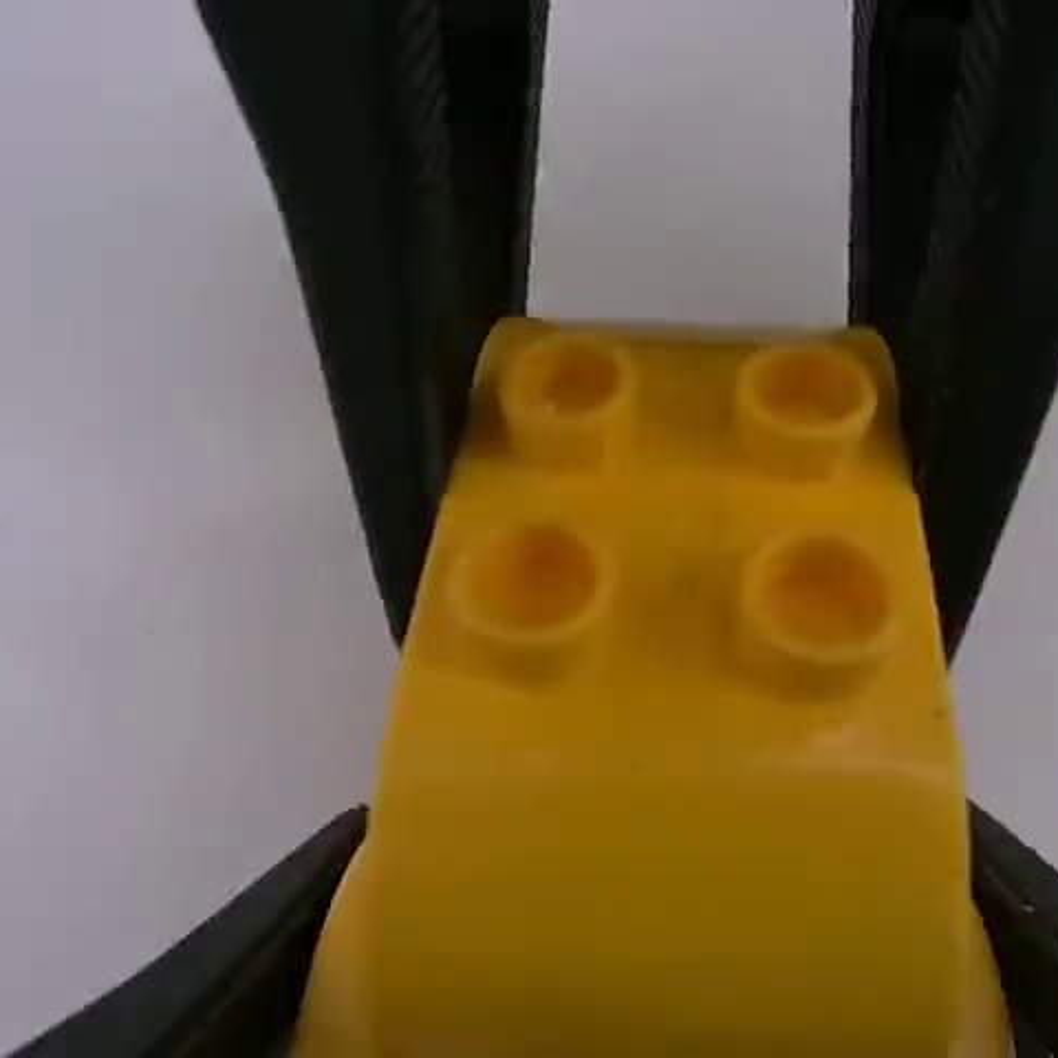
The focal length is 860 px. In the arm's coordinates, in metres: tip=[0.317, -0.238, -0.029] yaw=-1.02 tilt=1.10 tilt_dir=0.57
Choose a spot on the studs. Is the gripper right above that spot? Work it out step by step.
Studs: at (812, 602)
Spot straight below the gripper: (653, 849)
Offset right in the picture ≈ 0.012 m
Offset up in the picture ≈ 0.001 m
Picture right, in the arm's axes = (cos(yaw), sin(yaw)) = (cos(-1.02), sin(-1.02)) = (0.523, -0.852)
Picture up, in the arm's axes = (-sin(yaw), cos(yaw)) = (0.852, 0.523)
Move = offset right * picture right + offset up * picture up = 0.012 * (0.523, -0.852) + 0.001 * (0.852, 0.523) = (0.007, -0.010) m
New position = tip + move = (0.317, -0.238) + (0.007, -0.010) = (0.324, -0.248) m
Distance to move = sqrt(0.007^2 + (-0.010)^2) = 0.012 m
Lined up (within 0.02 m)? 0.012 < 0.02, so yes
